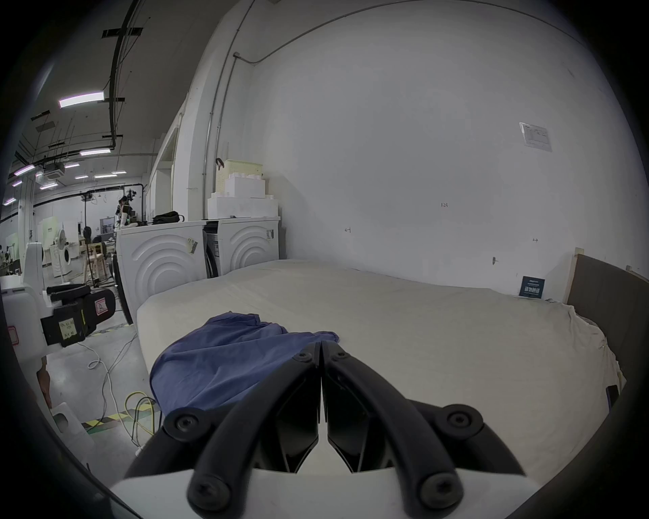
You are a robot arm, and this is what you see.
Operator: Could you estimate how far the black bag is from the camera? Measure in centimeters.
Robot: 105.2
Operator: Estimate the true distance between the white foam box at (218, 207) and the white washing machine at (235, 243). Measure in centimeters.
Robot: 27.7
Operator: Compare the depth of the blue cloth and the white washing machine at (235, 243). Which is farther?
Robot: white washing machine
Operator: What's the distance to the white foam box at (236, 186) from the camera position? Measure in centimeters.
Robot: 122.3
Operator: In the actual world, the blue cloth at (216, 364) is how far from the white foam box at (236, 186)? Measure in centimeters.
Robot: 122.0
